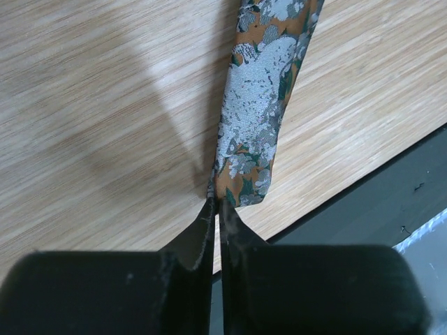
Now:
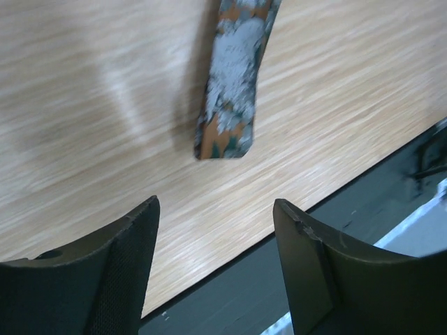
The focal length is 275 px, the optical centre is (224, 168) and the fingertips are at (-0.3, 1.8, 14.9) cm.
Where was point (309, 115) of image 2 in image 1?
[394, 42]
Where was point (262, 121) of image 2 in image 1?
[334, 51]
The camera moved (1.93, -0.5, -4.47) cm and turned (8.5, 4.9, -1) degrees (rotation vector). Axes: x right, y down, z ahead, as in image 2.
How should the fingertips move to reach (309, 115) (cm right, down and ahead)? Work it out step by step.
Match in image 1: (394, 42)
Lens distortion: small
Corrected for the turn = (394, 42) rotated by (-8.5, -4.9, 1) degrees = (357, 95)
Shift in x = 357 - 309 = 48 px
Pixels from centre = 357 - 224 = 133 px
Depth = (focal length * move right - pixels from centre * move ahead) / shift = (275 * 1.93 - 133 * (-4.47)) / 48 = (530.75 - (-594.51)) / 48 = 1125.26 / 48 = 23.4 cm
Right of the camera = (x - centre x) * depth / focal length = (309 - 224) * 23.4 / 275 = 7.2 cm
Down from the camera = (y - centre y) * depth / focal length = (115 - 168) * 23.4 / 275 = -4.5 cm
From the fingertips = (right, down, depth) - fingertips = (7.2, -4.5, 23.4) - (-0.3, 1.8, 14.9) = (7.5, -6.3, 8.5) cm
Would the fingertips close on that exact spot? no
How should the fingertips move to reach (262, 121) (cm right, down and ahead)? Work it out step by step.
Match in image 1: (334, 51)
Lens distortion: small
Corrected for the turn = (334, 51) rotated by (-8.5, -4.9, 1) degrees = (305, 101)
Shift in x = 305 - 262 = 43 px
Pixels from centre = 305 - 224 = 81 px
Depth = (focal length * move right - pixels from centre * move ahead) / shift = (275 * 1.93 - 81 * (-4.47)) / 43 = (530.75 - (-362.07)) / 43 = 892.82 / 43 = 20.8 cm
Right of the camera = (x - centre x) * depth / focal length = (262 - 224) * 20.8 / 275 = 2.9 cm
Down from the camera = (y - centre y) * depth / focal length = (121 - 168) * 20.8 / 275 = -3.6 cm
From the fingertips = (right, down, depth) - fingertips = (2.9, -3.6, 20.8) - (-0.3, 1.8, 14.9) = (3.2, -5.4, 5.9) cm
Would the fingertips close on that exact spot? no
